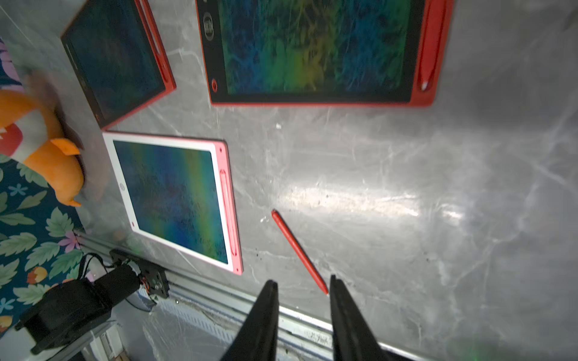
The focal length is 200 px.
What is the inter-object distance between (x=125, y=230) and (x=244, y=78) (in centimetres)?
43.8

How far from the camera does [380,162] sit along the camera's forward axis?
0.178m

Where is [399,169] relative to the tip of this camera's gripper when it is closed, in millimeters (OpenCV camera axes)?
(91, -58, 78)

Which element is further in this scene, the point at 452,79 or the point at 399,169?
the point at 399,169

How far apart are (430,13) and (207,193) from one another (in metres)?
0.288

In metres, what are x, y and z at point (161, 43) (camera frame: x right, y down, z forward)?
(-0.159, -0.153, 0.246)

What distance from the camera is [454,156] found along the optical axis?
0.154 meters

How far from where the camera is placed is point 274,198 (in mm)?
240

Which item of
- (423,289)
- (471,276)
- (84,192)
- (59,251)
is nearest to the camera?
(471,276)

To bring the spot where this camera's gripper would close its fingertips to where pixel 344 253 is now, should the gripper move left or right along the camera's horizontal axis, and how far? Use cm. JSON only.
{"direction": "right", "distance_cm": 5.6}

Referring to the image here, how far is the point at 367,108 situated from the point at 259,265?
0.756 ft

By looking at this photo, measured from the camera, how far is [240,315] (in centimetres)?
33.6

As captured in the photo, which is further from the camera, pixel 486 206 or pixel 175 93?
pixel 175 93

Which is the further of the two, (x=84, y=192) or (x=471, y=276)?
(x=84, y=192)

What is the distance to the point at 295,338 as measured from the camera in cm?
28.9

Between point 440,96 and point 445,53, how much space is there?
2.6 centimetres

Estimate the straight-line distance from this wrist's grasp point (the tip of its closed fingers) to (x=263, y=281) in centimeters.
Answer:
21.7

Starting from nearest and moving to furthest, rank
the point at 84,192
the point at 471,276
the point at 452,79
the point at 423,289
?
the point at 452,79, the point at 471,276, the point at 423,289, the point at 84,192

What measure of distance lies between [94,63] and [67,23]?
7.5 centimetres

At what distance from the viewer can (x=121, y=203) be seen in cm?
41.0

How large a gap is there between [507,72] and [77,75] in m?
0.558

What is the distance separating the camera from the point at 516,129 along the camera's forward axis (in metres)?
0.136

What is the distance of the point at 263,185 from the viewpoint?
242mm

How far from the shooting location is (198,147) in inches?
10.50

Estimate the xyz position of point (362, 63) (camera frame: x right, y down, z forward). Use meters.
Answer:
(0.056, -0.085, 0.161)

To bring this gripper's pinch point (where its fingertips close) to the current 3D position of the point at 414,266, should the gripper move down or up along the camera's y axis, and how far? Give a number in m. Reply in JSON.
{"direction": "down", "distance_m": 0.026}

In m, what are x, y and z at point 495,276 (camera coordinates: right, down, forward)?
(0.166, 0.075, 0.165)
